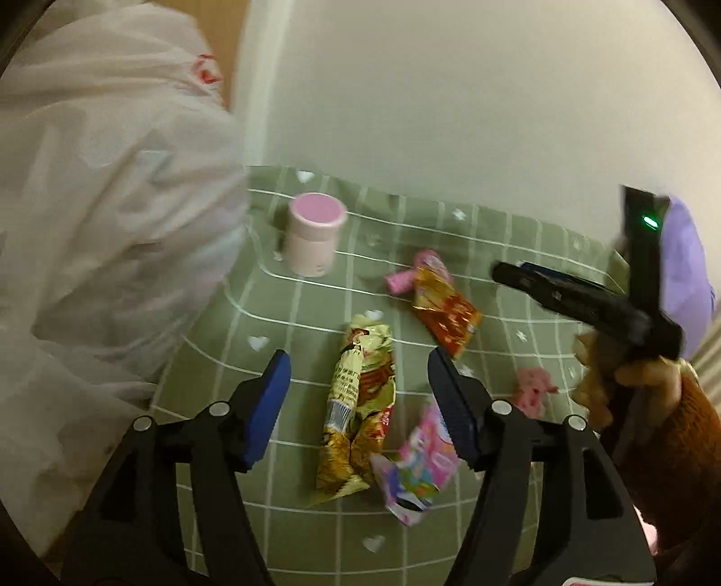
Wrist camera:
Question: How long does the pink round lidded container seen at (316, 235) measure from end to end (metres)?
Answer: 0.080

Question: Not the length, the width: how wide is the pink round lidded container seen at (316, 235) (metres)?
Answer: 0.048

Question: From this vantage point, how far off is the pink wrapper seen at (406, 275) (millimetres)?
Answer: 276

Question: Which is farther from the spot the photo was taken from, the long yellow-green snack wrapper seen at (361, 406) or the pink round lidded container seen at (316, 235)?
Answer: pink round lidded container

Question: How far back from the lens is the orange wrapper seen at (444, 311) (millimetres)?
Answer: 254

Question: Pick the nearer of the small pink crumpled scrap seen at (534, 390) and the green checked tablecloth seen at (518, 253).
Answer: small pink crumpled scrap

